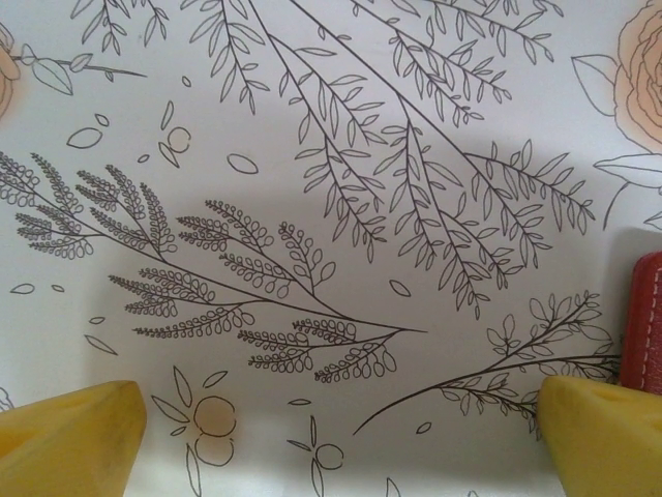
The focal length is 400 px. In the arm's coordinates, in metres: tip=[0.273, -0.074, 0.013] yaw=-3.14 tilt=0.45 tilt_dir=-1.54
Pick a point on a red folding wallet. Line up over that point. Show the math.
Red folding wallet: pixel (642, 347)
Spot straight below the gripper: (342, 392)
Offset right in the image: about 0.067 m
Offset up in the image: about 0.012 m
Image right, in the arm's axes = (cos(yaw), sin(yaw)) = (cos(-3.14), sin(-3.14)) = (-1.000, -0.002)
Image up, in the arm's axes = (-sin(yaw), cos(yaw)) = (0.002, -1.000)
Move = offset right * image right + offset up * image up = 0.067 * (-1.000, -0.002) + 0.012 * (0.002, -1.000) = (-0.067, -0.012) m
Target = tip + move = (0.273, -0.074) + (-0.067, -0.012) = (0.206, -0.086) m
Length of the move = sqrt((-0.067)^2 + (-0.012)^2) = 0.068 m
Lined up already (within 0.02 m)? 0.068 >= 0.02, so no
